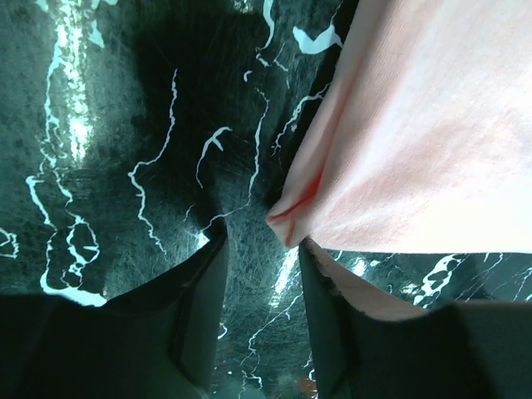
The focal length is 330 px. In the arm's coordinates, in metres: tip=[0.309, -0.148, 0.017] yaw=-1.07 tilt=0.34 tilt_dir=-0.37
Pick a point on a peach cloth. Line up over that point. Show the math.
Peach cloth: pixel (412, 162)
Where the gripper would land: (259, 234)
Gap right in the picture ≈ 0.064 m
Gap up in the picture ≈ 0.038 m
Picture right, in the arm's axes = (cos(yaw), sin(yaw)) = (cos(-1.07), sin(-1.07)) = (0.480, -0.877)
Picture up, in the arm's axes = (-sin(yaw), cos(yaw)) = (0.877, 0.480)
Move = gap right × picture right + gap up × picture up = 0.064 × (0.480, -0.877) + 0.038 × (0.877, 0.480) = (0.064, -0.038) m
New position = tip + move = (0.309, -0.148) + (0.064, -0.038) = (0.373, -0.186) m
Length of the move = √(0.064² + (-0.038)²) = 0.074 m
Lined up to begin with (within 0.02 m)? 0.074 ≥ 0.02, so no
